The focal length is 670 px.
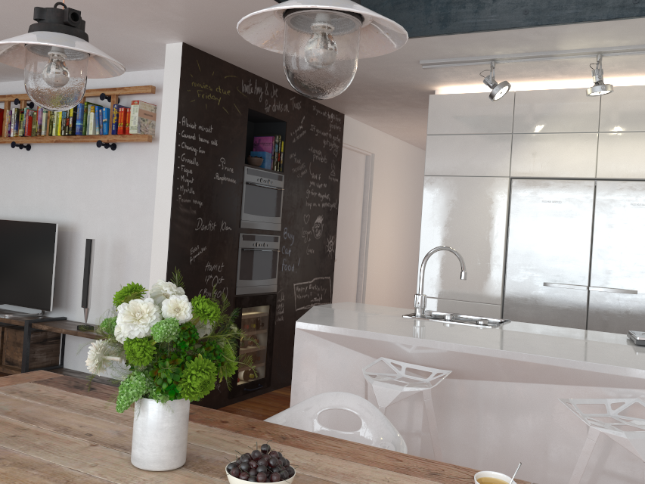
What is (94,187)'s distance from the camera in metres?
5.35

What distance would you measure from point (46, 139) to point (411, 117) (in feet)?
10.8

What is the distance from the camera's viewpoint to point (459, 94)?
5005 millimetres

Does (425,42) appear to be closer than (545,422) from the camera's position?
No

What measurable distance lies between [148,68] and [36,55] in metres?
3.46

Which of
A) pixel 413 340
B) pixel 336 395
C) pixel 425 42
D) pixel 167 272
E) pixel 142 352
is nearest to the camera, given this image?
pixel 142 352

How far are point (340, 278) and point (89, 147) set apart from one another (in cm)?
280

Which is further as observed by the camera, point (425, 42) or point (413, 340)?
point (425, 42)

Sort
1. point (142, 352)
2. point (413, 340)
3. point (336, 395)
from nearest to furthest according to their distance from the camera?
1. point (142, 352)
2. point (336, 395)
3. point (413, 340)

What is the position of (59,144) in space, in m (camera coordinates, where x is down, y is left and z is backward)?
(-0.82, 2.22, -5.55)

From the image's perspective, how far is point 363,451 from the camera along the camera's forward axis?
6.01ft

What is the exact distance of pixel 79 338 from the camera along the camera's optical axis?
5.38 meters

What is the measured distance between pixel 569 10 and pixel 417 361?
198 cm

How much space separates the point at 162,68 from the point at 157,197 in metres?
1.24

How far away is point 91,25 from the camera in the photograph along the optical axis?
4035 millimetres

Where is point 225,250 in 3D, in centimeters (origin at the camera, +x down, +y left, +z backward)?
(6, 71, -486)

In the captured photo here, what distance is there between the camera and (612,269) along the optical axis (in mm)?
4525

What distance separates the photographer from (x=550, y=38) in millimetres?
3789

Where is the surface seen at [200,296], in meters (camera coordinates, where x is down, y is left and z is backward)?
(0.13, 0.30, -1.61)

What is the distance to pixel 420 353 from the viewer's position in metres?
3.13

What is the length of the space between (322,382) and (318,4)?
2.37 meters

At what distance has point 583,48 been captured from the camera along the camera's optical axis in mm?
3952

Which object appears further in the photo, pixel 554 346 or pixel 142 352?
pixel 554 346
